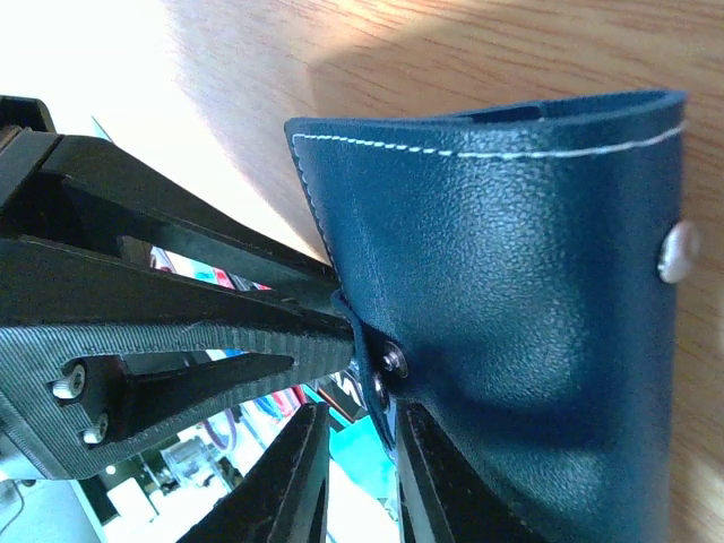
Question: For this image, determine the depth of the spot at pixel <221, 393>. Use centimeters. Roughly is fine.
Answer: about 11 centimeters

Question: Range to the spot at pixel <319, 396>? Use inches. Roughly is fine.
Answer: about 8 inches

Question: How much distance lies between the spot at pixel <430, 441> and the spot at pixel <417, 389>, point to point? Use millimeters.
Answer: about 24 millimeters

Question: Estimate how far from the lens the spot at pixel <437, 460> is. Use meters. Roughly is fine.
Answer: about 0.07 meters

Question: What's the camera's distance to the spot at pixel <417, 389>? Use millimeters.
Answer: about 96 millimeters

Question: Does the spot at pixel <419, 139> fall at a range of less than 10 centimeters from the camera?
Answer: yep

